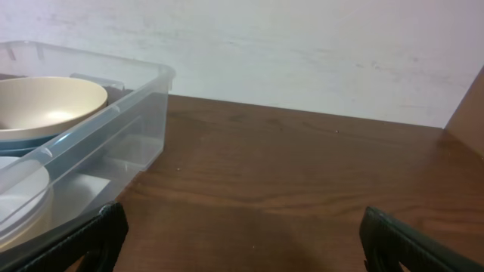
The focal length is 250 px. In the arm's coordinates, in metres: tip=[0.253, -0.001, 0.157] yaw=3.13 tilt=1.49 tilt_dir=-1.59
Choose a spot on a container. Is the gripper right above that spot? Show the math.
Container: pixel (113, 132)
Spot straight below the gripper: below the picture
Error right in the picture ≈ -0.131 m
Error up in the picture ≈ 0.159 m
Picture right, in the arm's axes = (cos(yaw), sin(yaw)) = (cos(3.13), sin(3.13)) = (-1.000, 0.012)
Picture up, in the arm's axes = (-sin(yaw), cos(yaw)) = (-0.012, -1.000)
Move = error right × picture right + error up × picture up = -0.131 × (-1.000, 0.012) + 0.159 × (-0.012, -1.000) = (0.129, -0.161) m
New position = tip + move = (0.253, -0.001) + (0.129, -0.161) = (0.382, -0.162) m
Length of the move = √(0.129² + (-0.161)²) = 0.206 m
Lined up (within 0.02 m)? 0.206 ≥ 0.02, so no
